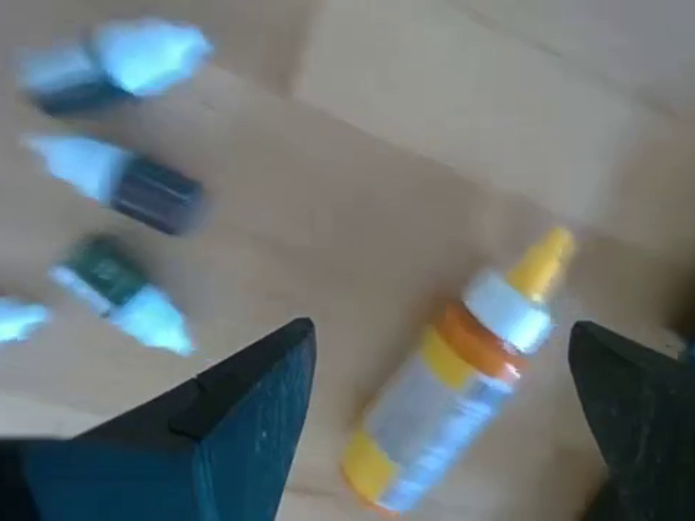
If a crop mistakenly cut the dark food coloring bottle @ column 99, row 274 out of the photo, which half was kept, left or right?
right
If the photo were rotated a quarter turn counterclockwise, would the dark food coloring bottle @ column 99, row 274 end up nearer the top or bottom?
bottom
